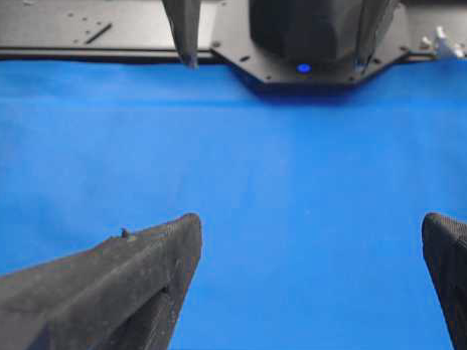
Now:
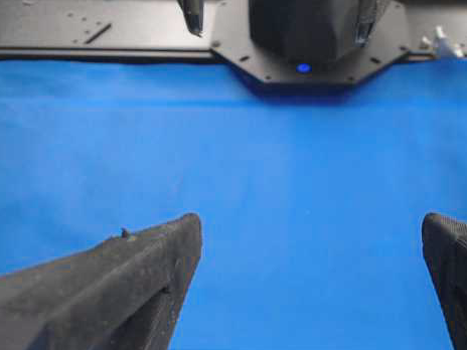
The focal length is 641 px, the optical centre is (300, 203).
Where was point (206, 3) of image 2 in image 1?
[205, 4]
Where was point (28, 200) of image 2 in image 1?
[28, 200]
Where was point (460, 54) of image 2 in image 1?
[460, 54]
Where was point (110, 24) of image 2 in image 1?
[110, 24]
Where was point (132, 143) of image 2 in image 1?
[132, 143]
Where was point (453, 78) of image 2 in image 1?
[453, 79]
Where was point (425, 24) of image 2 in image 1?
[425, 24]
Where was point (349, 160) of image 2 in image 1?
[349, 160]
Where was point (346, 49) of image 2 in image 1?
[346, 49]
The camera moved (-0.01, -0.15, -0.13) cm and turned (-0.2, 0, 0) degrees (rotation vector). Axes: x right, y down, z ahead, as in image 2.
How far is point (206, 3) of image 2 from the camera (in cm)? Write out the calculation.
Match in image 1: (205, 4)
Lens distortion: small
With the camera's turn undone = (205, 4) rotated by (0.2, 0, 0) degrees = (205, 2)
Parallax in x = 205 - 206 = -1 px, too small to triangulate
Depth: about 74.9 cm
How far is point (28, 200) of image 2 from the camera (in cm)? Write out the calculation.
Match in image 1: (28, 200)
Lens distortion: small
With the camera's turn undone = (28, 200) rotated by (0.2, 0, 0) degrees = (28, 198)
Parallax in y = 198 - 200 = -2 px, too small to triangulate
Depth: about 52.9 cm
